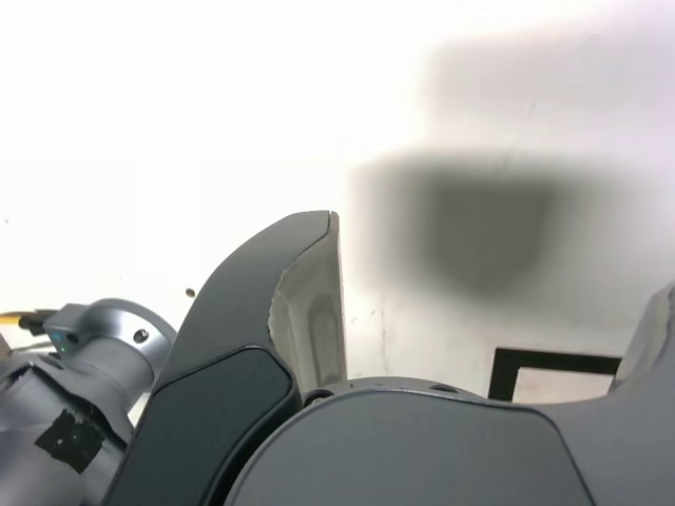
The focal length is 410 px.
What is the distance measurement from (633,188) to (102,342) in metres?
0.382

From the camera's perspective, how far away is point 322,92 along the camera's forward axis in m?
0.224

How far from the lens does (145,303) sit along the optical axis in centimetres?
34.4

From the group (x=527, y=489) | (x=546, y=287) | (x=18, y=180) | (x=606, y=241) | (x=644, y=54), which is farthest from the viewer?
(x=18, y=180)

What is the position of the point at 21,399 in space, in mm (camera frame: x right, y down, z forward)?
(-206, 96, 269)

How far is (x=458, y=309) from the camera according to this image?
28.0 cm

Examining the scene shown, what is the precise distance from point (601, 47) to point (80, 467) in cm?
39.6

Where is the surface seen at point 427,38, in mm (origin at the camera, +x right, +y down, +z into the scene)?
(46, -105, 200)

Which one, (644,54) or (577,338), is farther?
(577,338)

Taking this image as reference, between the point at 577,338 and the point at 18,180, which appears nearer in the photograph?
the point at 577,338

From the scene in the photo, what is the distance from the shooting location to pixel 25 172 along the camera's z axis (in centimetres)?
29.8

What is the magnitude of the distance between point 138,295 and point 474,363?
0.272 meters

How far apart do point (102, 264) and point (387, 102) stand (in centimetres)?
25.8

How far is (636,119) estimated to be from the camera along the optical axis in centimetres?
19.9

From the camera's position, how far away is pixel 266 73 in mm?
225

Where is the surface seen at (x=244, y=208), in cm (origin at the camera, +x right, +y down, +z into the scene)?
(-6.0, -3.0, 27.4)

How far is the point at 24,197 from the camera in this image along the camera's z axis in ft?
1.020

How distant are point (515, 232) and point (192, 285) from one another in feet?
0.768

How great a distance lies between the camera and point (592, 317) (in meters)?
0.261

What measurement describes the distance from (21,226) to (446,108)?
335 millimetres

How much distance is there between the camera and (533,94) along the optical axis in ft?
0.665

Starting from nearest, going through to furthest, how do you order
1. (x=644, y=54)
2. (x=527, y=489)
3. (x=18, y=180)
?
(x=527, y=489) → (x=644, y=54) → (x=18, y=180)

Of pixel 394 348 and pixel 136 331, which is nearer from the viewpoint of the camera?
pixel 394 348
